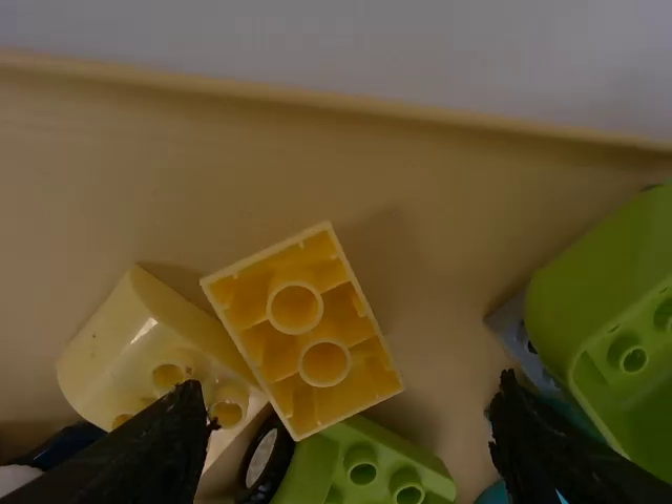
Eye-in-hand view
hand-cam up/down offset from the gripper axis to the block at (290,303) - up 17 millimeters
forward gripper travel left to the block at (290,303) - 17 millimeters
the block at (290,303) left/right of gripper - left
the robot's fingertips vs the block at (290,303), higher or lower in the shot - lower
